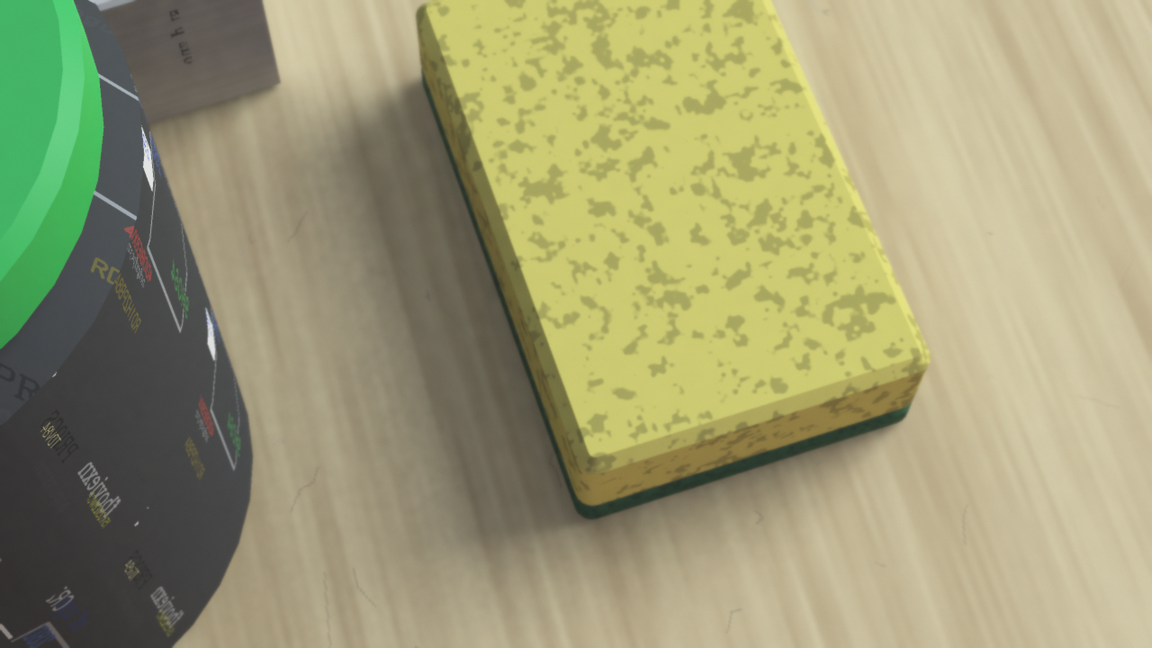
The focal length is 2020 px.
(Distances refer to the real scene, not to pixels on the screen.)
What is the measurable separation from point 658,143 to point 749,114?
1.7 cm

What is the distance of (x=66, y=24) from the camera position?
23.0 cm

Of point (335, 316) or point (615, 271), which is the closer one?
point (615, 271)

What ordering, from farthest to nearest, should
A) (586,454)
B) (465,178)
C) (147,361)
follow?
(465,178) → (586,454) → (147,361)

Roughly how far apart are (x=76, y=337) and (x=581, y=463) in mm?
106

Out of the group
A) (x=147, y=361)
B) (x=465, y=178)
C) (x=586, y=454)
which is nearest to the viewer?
(x=147, y=361)

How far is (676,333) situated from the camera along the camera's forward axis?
0.328m

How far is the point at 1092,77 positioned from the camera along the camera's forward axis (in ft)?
1.242

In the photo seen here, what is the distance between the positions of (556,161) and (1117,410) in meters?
0.107

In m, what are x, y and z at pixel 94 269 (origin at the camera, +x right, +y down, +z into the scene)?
(-0.056, -0.006, 0.236)

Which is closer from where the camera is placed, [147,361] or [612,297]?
[147,361]

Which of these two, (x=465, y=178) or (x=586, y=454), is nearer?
(x=586, y=454)

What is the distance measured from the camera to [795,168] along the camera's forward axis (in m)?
0.341

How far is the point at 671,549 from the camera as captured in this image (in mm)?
338

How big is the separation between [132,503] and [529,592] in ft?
0.270

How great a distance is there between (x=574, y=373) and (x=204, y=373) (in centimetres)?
6.4

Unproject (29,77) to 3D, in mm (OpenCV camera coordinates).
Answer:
(-61, -28, 226)

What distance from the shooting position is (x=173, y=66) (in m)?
0.357

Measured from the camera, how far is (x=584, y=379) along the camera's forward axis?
324mm

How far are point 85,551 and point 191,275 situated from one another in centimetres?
4.0

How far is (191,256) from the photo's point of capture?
0.284 metres

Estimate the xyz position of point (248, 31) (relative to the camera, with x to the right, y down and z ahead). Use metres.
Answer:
(-0.058, -0.052, 0.356)

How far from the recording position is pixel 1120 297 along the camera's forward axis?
35.9cm
